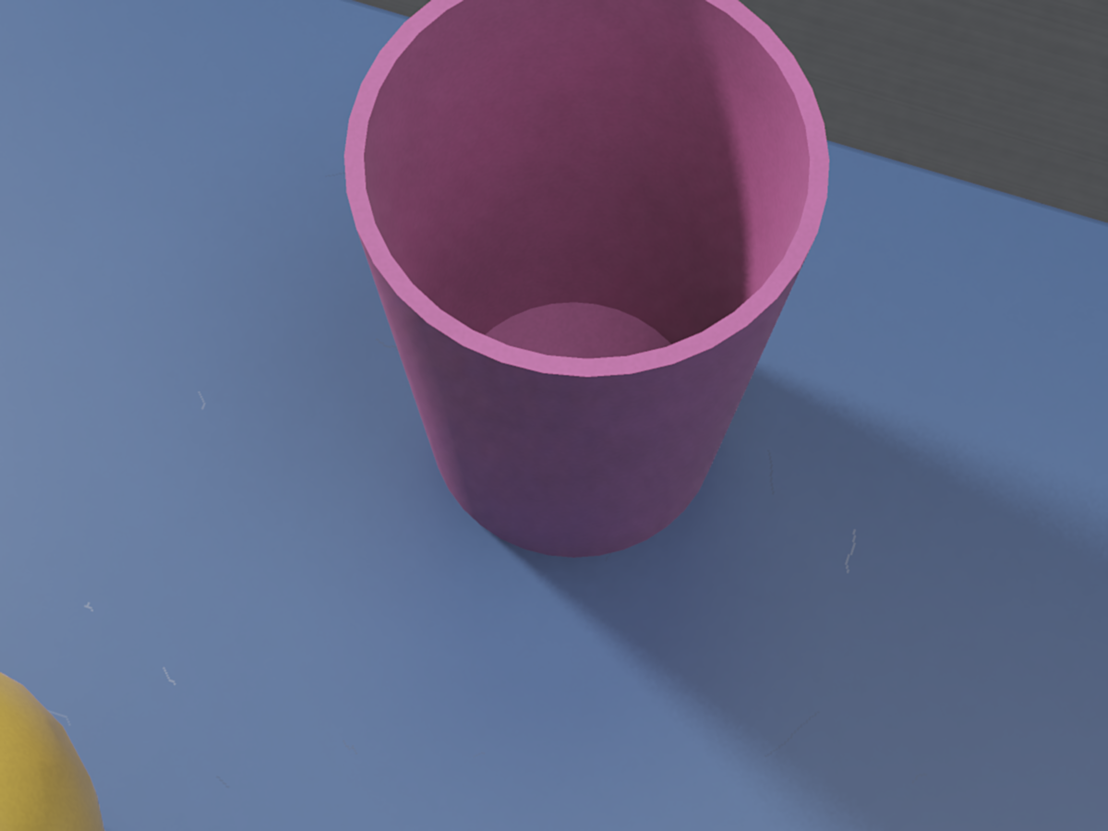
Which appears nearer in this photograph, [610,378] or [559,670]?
[610,378]

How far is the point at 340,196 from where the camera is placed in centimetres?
60.0

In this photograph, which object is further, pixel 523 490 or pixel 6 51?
pixel 6 51

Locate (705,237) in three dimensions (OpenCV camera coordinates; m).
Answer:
(0.027, -0.031, 0.549)

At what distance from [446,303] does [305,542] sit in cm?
5.2

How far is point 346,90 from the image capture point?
610mm

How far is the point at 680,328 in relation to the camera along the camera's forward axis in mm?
577

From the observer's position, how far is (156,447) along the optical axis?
22.74 inches

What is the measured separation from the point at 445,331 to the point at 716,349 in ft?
0.137

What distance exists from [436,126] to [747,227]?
5.6 centimetres

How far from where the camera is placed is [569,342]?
0.584m

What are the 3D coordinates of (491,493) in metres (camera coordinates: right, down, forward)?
(-0.011, 0.014, 0.545)

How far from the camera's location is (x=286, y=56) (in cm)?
61.3

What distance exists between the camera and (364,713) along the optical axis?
55.7 cm

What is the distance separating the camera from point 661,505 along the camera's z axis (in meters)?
0.553

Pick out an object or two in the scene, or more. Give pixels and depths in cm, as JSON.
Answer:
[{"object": "cup", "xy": [583, 246], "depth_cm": 57.1}]

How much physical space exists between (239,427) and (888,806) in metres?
0.139

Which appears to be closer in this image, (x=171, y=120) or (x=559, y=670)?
(x=559, y=670)
